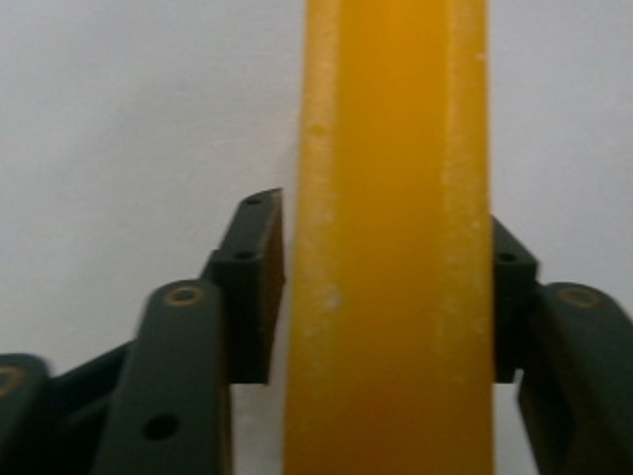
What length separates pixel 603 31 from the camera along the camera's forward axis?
0.14 metres

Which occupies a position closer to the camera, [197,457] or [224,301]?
[197,457]

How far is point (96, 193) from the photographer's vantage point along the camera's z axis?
131 millimetres

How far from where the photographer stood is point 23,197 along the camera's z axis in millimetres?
130

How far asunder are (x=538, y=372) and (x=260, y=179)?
0.09 metres

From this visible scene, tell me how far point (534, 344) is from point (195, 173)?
0.10 meters

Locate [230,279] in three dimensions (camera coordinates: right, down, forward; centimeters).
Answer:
(-1.6, 0.8, 8.1)

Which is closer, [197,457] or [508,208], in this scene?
[197,457]

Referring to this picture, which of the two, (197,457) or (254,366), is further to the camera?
(254,366)

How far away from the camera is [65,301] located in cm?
12.6

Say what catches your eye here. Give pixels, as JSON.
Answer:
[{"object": "orange block", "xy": [394, 116]}]

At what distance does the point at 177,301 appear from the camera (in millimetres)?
76

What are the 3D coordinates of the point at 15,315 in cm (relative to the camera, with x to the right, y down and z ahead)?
(-8.4, 2.2, 12.5)

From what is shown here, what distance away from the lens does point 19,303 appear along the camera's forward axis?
0.13 metres

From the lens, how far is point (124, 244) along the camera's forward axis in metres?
0.13

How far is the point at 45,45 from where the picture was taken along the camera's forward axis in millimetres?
137

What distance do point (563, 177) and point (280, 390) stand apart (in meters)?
0.11

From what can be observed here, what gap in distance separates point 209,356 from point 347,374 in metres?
0.02
